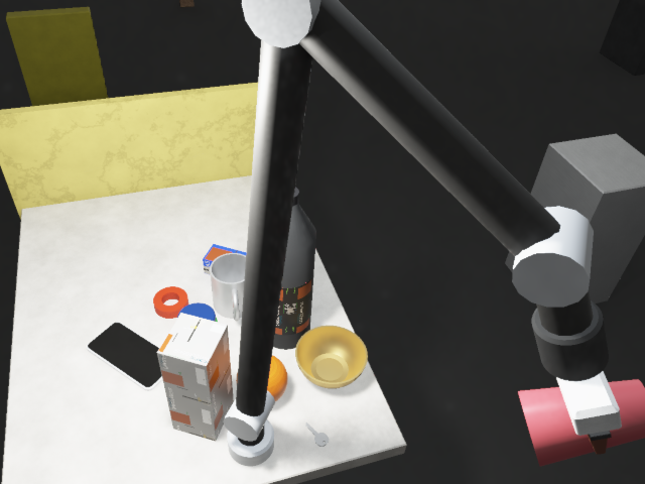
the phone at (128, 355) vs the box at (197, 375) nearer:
The box.
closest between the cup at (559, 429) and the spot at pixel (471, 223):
The cup at (559, 429).
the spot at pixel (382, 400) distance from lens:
38 inches.
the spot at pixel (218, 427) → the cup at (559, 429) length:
20 inches.
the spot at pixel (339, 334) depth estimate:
40 inches.
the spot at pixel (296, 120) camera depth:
19 inches.
